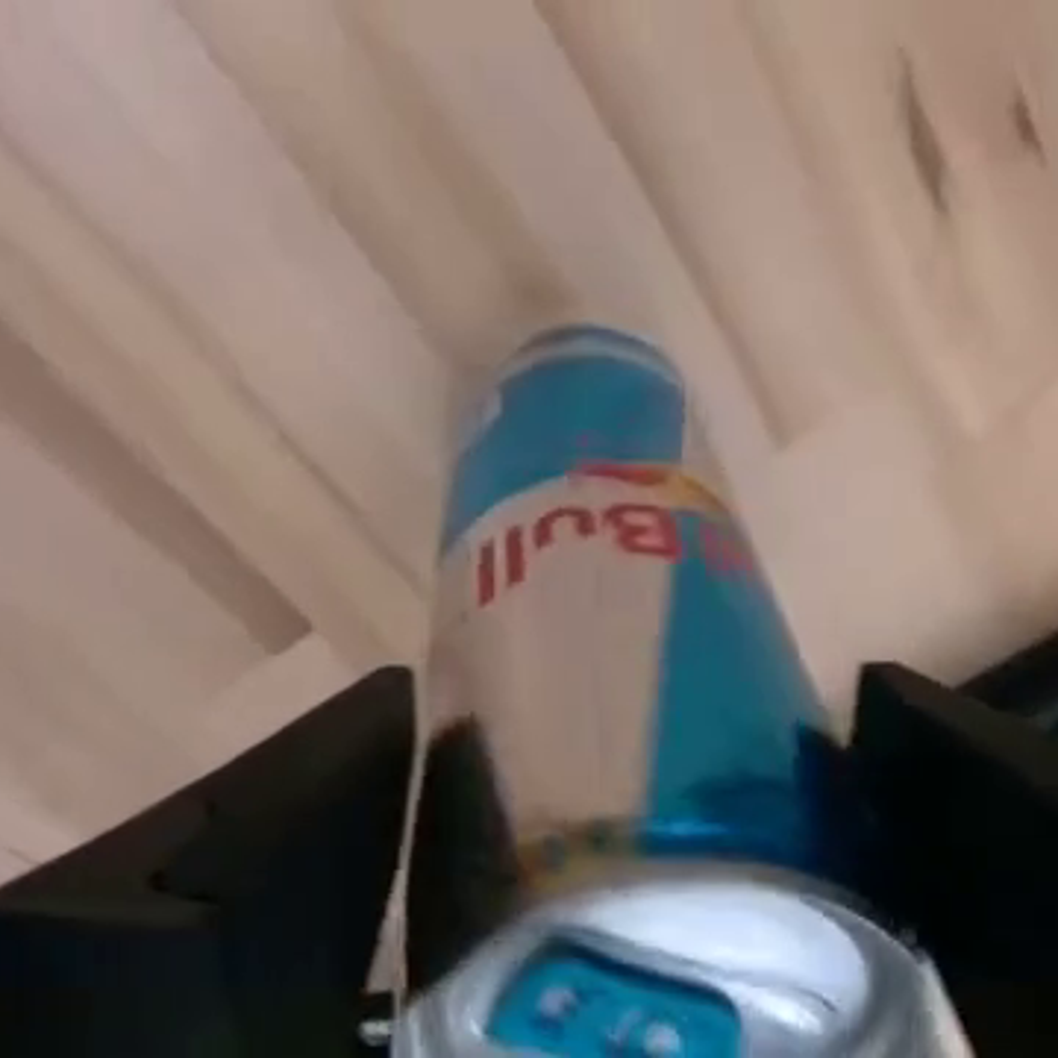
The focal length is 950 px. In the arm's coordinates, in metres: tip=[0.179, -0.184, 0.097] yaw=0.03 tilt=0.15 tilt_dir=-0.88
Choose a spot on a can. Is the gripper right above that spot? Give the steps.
Can: pixel (671, 927)
Where the gripper would land: (649, 695)
Error right in the picture ~ -0.005 m (as if seen from straight overhead; perspective puts the point's pixel right of the landing spot)
Error up in the picture ~ 0.004 m
Picture right, in the arm's axes = (cos(yaw), sin(yaw)) = (cos(0.03), sin(0.03)) = (1.000, 0.030)
Picture up, in the arm's axes = (-sin(yaw), cos(yaw)) = (-0.030, 1.000)
Move = error right * picture right + error up * picture up = -0.005 * (1.000, 0.030) + 0.004 * (-0.030, 1.000) = (-0.005, 0.004) m
Goal = tip + move = (0.179, -0.184) + (-0.005, 0.004) = (0.174, -0.180) m
Length of the move = sqrt((-0.005)**2 + 0.004**2) = 0.006 m
Lined up (within 0.02 m)? 0.006 < 0.02, so yes
